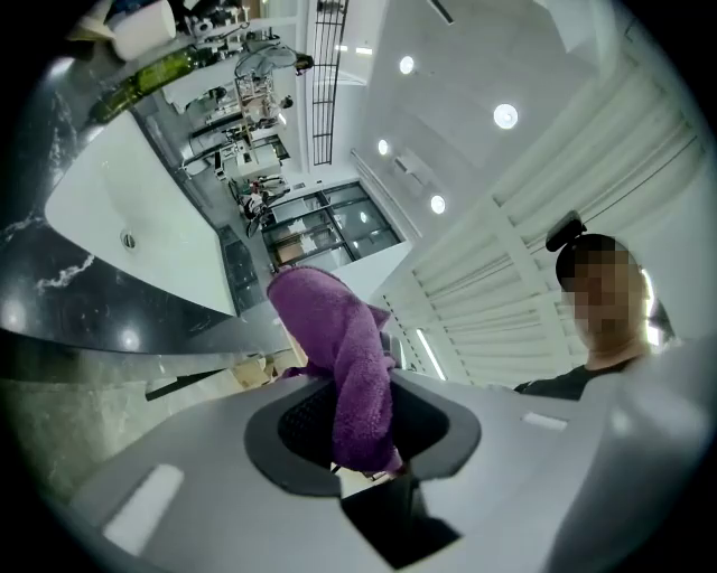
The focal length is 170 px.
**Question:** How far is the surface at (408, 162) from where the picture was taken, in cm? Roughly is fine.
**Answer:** Approx. 439 cm

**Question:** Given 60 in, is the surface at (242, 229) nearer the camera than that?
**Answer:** No

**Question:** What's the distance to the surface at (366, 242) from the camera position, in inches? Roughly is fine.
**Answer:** Approx. 224 in

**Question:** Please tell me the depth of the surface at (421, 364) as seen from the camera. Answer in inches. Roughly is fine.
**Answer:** Approx. 175 in

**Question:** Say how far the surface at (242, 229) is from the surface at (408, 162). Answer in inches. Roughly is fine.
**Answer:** Approx. 194 in

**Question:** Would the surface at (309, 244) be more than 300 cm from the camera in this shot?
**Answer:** Yes

